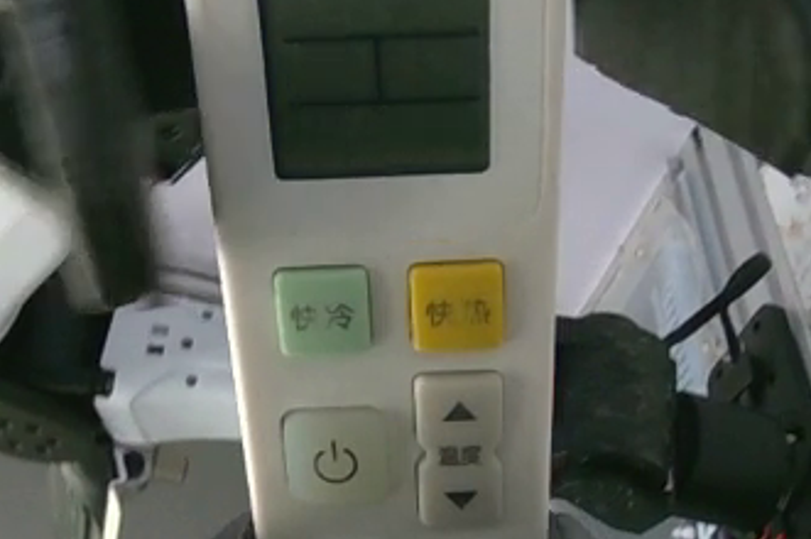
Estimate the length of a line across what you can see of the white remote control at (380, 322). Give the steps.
Real size ≈ 3.4 cm
Edge pixels: (229, 322), (552, 322)
Size in the image = 552 - 229 = 323 px
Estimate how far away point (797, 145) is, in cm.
10.5
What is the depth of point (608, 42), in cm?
14.5
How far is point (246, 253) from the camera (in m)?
0.109
